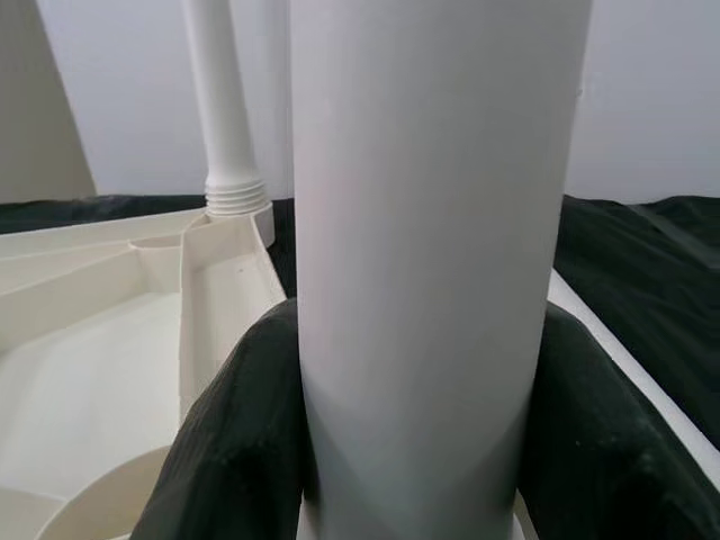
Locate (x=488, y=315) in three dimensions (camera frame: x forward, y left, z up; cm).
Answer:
(5.7, -1.6, -0.6)

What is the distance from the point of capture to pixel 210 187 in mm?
471

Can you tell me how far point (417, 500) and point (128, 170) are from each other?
51.9 centimetres

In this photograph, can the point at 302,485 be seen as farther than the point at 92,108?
No

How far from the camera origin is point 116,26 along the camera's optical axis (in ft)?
1.419

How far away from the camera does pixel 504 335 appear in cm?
5.9

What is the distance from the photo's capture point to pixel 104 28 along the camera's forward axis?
43.6cm

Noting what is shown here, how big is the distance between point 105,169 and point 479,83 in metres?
0.541

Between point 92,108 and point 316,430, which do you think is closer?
point 316,430

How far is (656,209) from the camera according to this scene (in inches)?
17.28

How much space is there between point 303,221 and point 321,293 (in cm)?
1.0

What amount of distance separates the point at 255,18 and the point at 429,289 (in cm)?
42.8

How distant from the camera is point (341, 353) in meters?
0.060

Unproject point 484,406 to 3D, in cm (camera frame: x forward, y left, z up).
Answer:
(6.1, -1.7, -1.9)

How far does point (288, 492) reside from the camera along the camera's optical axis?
0.061 meters

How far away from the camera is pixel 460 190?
54mm

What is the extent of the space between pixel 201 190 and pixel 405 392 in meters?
0.468

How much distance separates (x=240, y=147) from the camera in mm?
453

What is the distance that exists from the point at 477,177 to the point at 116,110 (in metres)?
0.513

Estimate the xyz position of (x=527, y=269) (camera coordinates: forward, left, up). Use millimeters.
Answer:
(58, -21, -1)

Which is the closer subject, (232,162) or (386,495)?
(386,495)
